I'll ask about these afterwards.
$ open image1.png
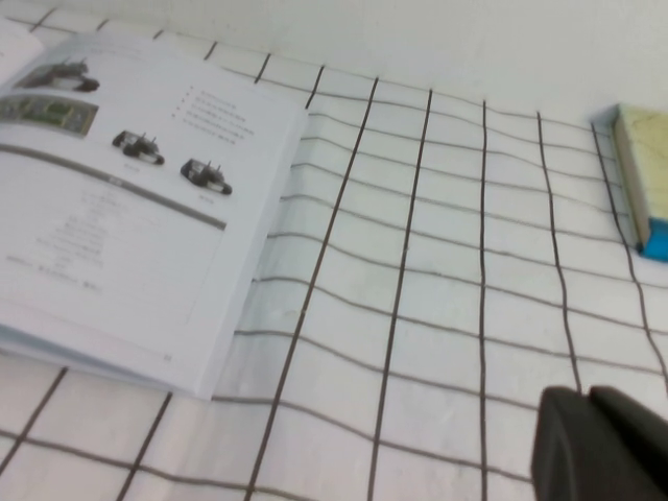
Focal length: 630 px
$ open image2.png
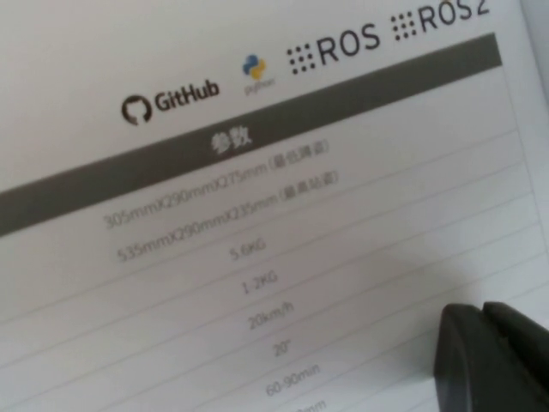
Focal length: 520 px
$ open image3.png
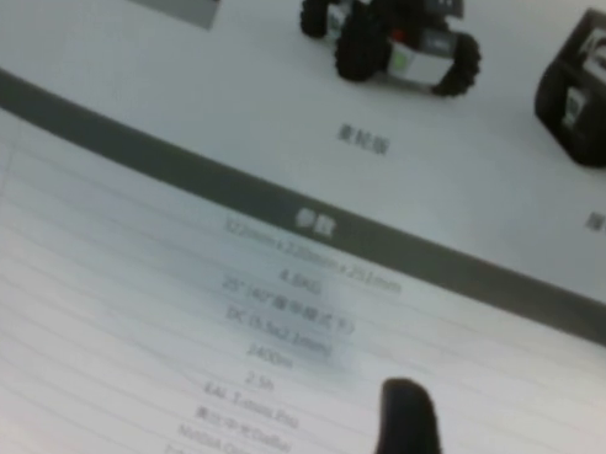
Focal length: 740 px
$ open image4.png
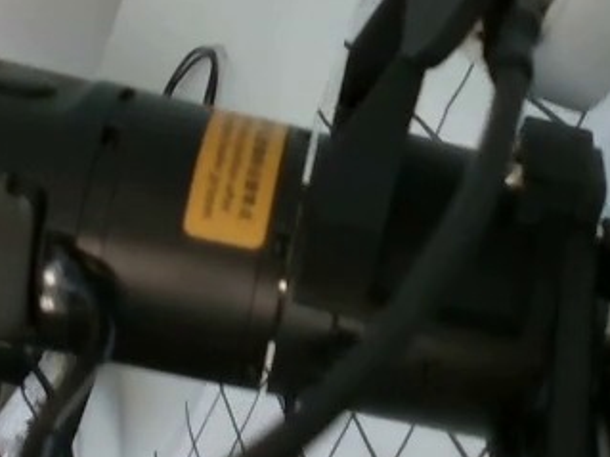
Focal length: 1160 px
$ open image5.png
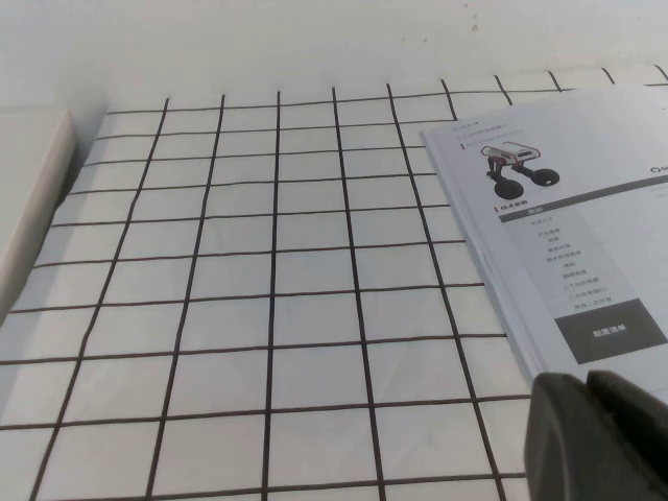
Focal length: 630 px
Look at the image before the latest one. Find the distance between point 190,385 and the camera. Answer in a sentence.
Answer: Point 190,385 sits 0.694 m from the camera.
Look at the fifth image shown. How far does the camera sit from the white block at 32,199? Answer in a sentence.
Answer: The image puts the white block at 32,199 at a depth of 0.461 m.
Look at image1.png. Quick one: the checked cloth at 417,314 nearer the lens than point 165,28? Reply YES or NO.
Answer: YES
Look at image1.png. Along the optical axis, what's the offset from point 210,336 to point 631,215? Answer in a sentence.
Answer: From the camera, point 631,215 is more distant than point 210,336 by 0.154 m.
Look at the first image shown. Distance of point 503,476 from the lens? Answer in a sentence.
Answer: Point 503,476 has a depth from the camera of 0.279 m.
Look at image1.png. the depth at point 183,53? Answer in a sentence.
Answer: The estimated depth of point 183,53 from the camera is 0.490 m.
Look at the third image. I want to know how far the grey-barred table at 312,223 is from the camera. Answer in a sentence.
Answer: The camera sees the grey-barred table at 312,223 at a depth of 0.147 m.
